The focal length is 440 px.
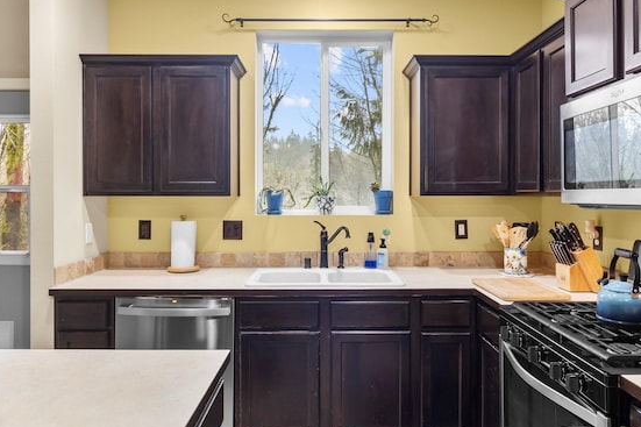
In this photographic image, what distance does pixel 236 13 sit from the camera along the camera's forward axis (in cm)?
303

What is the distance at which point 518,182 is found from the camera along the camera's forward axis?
2.64 metres

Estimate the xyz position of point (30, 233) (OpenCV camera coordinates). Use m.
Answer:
(-1.60, 0.11, 2.46)

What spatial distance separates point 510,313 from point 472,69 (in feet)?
5.06

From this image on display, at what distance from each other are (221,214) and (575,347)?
2.27 meters

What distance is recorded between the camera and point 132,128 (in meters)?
2.71

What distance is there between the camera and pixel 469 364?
2359 millimetres

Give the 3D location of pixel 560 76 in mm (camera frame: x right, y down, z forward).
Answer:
(1204, -689, 2181)

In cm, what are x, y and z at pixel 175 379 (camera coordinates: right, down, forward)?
(-38, 43, 116)

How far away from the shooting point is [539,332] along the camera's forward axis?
162 centimetres

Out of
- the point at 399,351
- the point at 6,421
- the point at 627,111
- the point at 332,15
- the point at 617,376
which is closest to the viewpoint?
the point at 6,421

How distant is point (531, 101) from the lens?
8.12 ft

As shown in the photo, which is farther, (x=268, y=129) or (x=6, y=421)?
(x=268, y=129)

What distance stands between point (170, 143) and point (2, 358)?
64.4 inches

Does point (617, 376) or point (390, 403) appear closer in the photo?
point (617, 376)

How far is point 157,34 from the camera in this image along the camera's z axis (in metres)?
3.04

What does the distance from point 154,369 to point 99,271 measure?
6.21ft

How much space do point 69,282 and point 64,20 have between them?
1495mm

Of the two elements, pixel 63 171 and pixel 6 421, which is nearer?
pixel 6 421

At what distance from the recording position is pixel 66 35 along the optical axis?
2.55 m

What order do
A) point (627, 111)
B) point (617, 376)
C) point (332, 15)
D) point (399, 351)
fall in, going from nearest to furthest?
point (617, 376), point (627, 111), point (399, 351), point (332, 15)

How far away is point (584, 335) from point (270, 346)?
58.8 inches

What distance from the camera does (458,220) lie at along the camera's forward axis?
304cm
